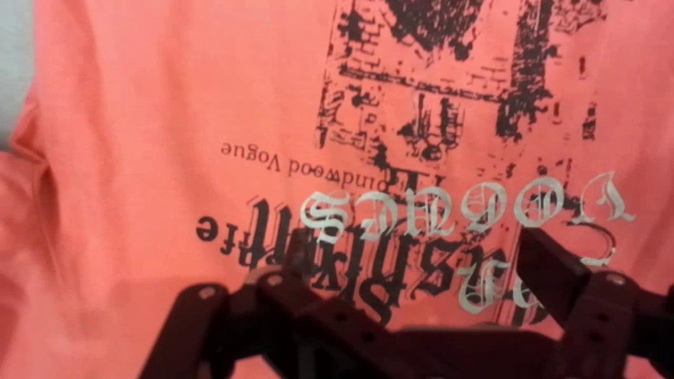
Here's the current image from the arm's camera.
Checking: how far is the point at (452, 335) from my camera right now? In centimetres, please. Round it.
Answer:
Roughly 9 cm from the viewpoint.
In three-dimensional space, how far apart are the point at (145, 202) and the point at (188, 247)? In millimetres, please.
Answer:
Just about 32 mm.
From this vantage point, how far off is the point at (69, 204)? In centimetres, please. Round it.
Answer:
That's 20 cm.
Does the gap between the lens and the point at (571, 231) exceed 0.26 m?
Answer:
Nope.
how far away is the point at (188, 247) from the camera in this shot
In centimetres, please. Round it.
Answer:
Its depth is about 20 cm.
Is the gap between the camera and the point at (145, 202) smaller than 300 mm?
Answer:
Yep.
